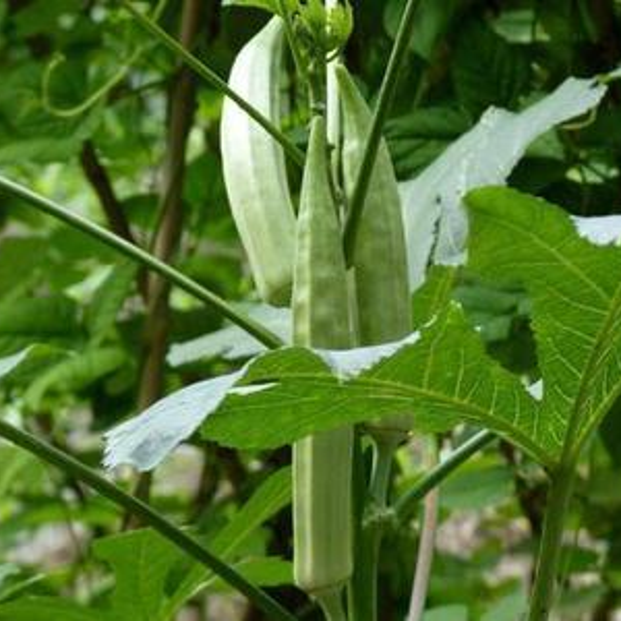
Find the real distance, not the image one, between the okra leaf at pixel <338, 398> and the long seed pod at pixel <321, 332>. In centimetres, please. Answer in JSON.
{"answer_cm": 5.0}

What distance is the long seed pod at pixel <321, 332> from the camera at, in centimetres? Answer in JSON.
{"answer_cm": 86.5}

I'm checking: the okra leaf at pixel <338, 398> further than 200 cm from the camera? Answer in JSON.
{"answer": false}

Depth to the surface at <286, 3>, please. In centimetres, please. Answer in JSON.
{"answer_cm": 90.2}

Q: distance between the surface at <241, 141> and the surface at <263, 189>, in centimetres? Answer in JSON.
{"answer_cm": 2.8}

The surface at <263, 189> — depth, in centimetres? Answer in JSON.
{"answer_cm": 92.7}

what is distance of the surface at <259, 435> to the camera
In centimetres, please. Answer in JSON.
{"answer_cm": 83.7}

What's the length of the vector from the surface at <259, 435> to the surface at <286, 3>, in centimetres? Answer in JSON.
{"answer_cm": 17.1}

